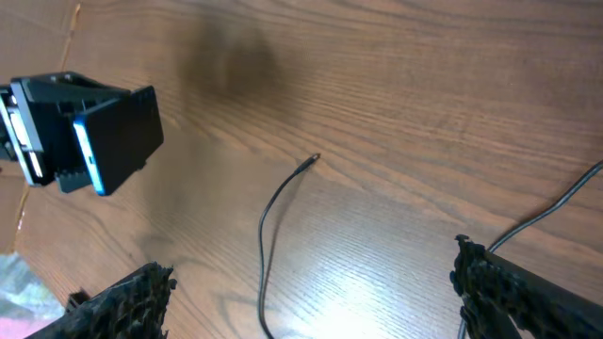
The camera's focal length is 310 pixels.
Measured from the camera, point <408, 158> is 33.3 cm away.
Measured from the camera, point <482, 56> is 30.9 cm away.
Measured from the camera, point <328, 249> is 36.7 cm away.
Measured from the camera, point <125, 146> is 30.0 cm away.
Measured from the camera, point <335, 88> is 38.6 cm away.
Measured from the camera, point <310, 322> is 36.8 cm away.
